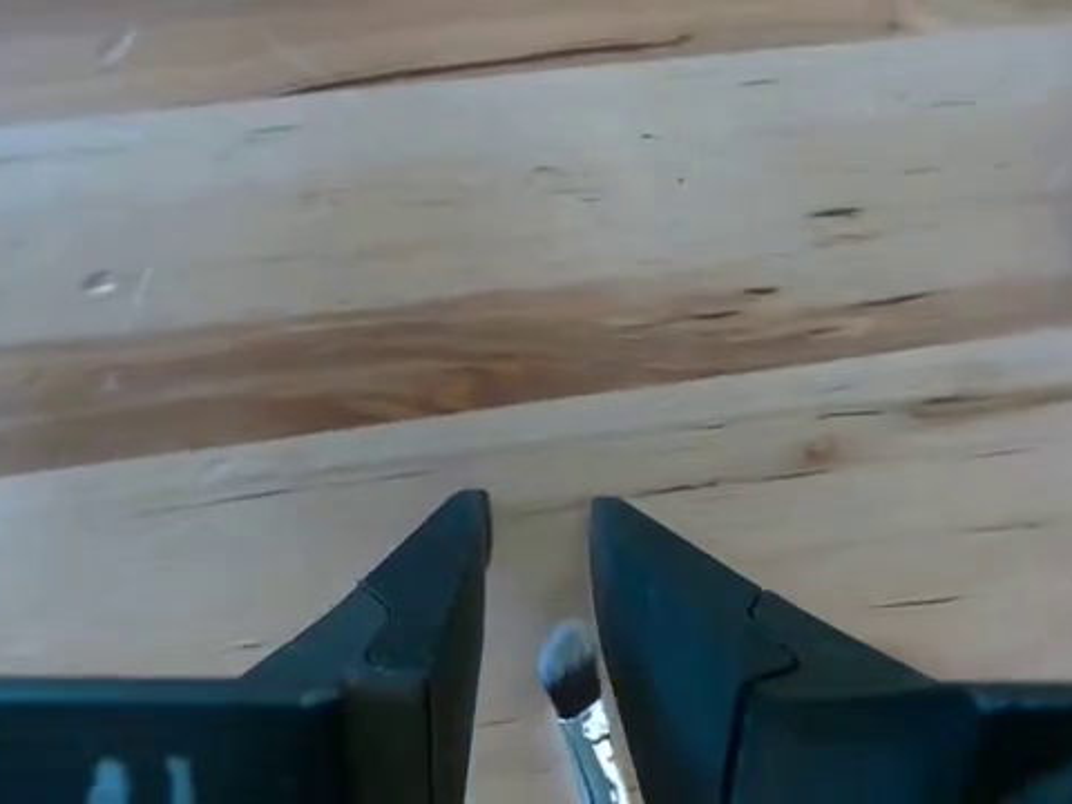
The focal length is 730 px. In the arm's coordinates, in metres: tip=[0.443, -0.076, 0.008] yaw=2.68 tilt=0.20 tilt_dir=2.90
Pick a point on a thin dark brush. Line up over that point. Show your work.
Thin dark brush: at (568, 666)
Spot straight below the gripper: (543, 528)
Error right in the image ≈ 0.004 m
Error up in the image ≈ -0.024 m
Image right, in the arm's axes = (cos(yaw), sin(yaw)) = (cos(2.68), sin(2.68)) = (-0.895, 0.445)
Image up, in the arm's axes = (-sin(yaw), cos(yaw)) = (-0.445, -0.895)
Move = error right × image right + error up × image up = 0.004 × (-0.895, 0.445) + (-0.024) × (-0.445, -0.895) = (0.007, 0.023) m
Goal = tip + move = (0.443, -0.076) + (0.007, 0.023) = (0.450, -0.053) m
Length of the move = √(0.007² + 0.023²) = 0.024 m
Lined up already (within 0.02 m)? 0.024 ≥ 0.02, so no
